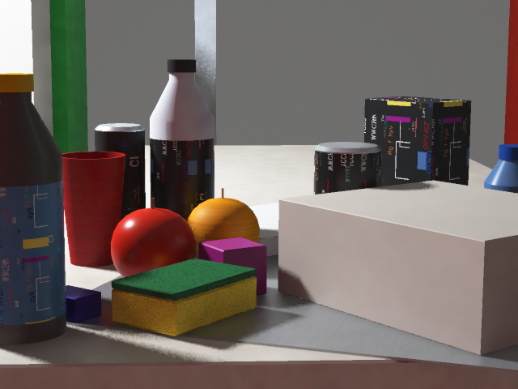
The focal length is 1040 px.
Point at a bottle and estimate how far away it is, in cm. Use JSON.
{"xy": [181, 143], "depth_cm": 106.5}
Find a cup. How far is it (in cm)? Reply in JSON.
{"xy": [92, 204], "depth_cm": 102.3}
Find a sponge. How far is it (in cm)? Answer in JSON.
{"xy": [183, 296], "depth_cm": 79.7}
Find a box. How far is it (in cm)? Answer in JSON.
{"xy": [409, 259], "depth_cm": 80.1}
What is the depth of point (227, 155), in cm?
198.6
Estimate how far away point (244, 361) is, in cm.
74.5
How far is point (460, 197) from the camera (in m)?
0.94
